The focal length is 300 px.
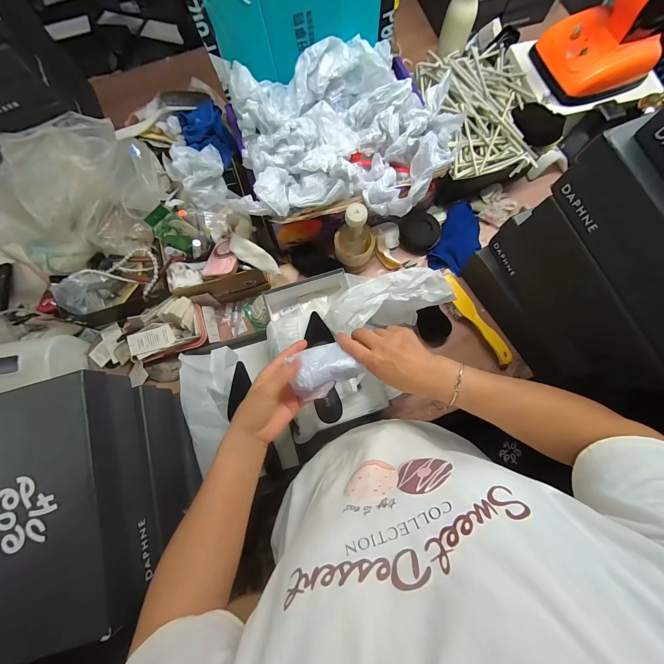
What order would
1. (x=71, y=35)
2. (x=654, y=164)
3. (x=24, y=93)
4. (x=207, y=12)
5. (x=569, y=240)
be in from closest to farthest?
(x=654, y=164) → (x=569, y=240) → (x=207, y=12) → (x=24, y=93) → (x=71, y=35)

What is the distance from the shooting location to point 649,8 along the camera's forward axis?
0.539 meters

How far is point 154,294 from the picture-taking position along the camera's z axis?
58.4cm

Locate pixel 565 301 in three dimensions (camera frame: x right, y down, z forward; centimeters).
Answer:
(37.9, -5.0, 48.0)

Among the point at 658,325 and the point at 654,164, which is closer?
the point at 654,164

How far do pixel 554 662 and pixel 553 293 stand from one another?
495 millimetres

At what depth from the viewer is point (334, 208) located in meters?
0.580

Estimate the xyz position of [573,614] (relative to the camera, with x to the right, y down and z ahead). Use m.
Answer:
(0.131, 0.153, 0.160)

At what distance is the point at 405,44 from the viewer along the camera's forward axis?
0.876 meters

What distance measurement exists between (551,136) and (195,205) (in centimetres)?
76.4

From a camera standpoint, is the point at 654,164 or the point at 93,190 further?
the point at 93,190

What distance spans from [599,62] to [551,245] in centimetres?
47.3

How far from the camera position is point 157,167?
634 mm

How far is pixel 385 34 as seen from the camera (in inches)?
22.91

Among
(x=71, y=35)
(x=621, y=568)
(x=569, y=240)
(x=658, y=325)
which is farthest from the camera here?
(x=71, y=35)

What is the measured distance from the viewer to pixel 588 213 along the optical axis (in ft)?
1.266

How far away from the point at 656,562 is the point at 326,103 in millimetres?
717

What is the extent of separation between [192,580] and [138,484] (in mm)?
187

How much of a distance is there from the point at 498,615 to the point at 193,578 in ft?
0.905

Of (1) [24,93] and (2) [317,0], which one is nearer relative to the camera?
(2) [317,0]

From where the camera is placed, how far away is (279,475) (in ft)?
1.957

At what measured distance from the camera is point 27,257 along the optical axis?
0.554 metres

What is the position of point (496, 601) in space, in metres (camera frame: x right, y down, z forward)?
(0.096, 0.158, 0.173)
